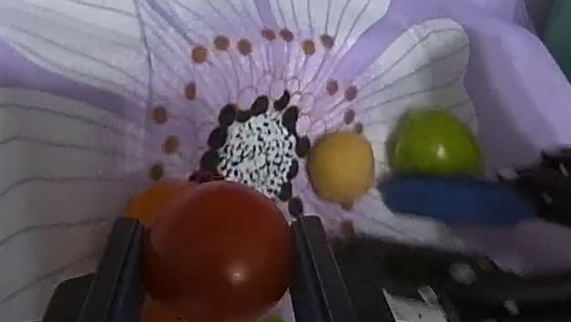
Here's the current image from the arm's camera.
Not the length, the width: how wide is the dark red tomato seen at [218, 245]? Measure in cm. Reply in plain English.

To fit around the dark red tomato seen at [218, 245], the fingers should spread 3.0cm.

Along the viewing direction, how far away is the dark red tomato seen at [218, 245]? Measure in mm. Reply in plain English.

The z-distance from the camera to the dark red tomato seen at [218, 245] is 104mm.

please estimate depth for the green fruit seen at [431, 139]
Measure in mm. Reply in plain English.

In camera coordinates, the green fruit seen at [431, 139] has a depth of 211mm.

